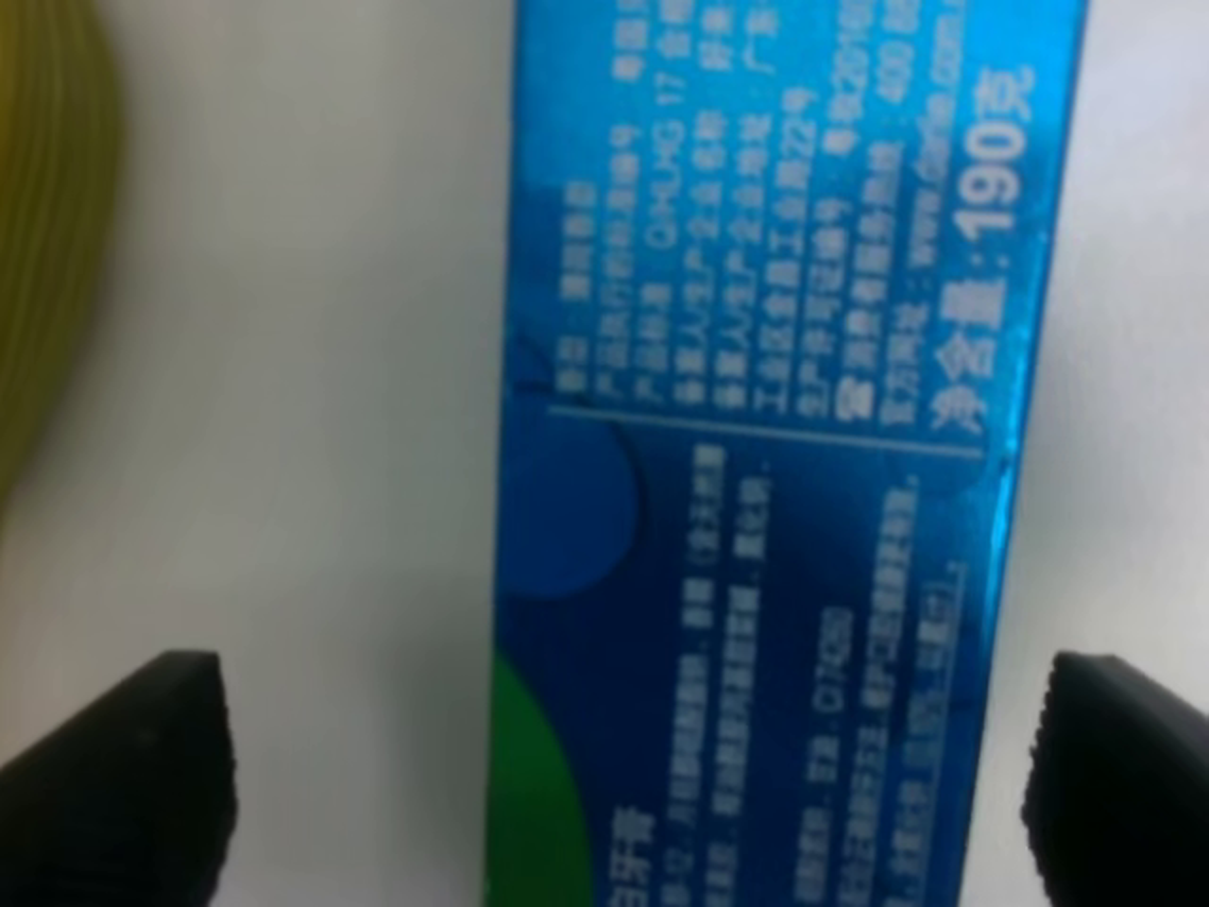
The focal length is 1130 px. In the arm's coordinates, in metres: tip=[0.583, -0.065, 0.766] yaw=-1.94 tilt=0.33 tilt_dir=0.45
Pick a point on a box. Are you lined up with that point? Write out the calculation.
Box: at (756, 475)
Spot straight below the gripper: (644, 752)
Error right in the image ≈ 0.013 m
Error up in the image ≈ 0.035 m
Image right, in the arm's axes = (cos(yaw), sin(yaw)) = (cos(-1.94), sin(-1.94)) = (-0.361, -0.933)
Image up, in the arm's axes = (-sin(yaw), cos(yaw)) = (0.933, -0.361)
Move = error right · image right + error up · image up = 0.013 · (-0.361, -0.933) + 0.035 · (0.933, -0.361) = (0.028, -0.025) m
New position = tip + move = (0.583, -0.065) + (0.028, -0.025) = (0.611, -0.090) m
Length of the move = √(0.028² + (-0.025)²) = 0.038 m
Lined up (within 0.02 m)? 0.038 ≥ 0.02, so no
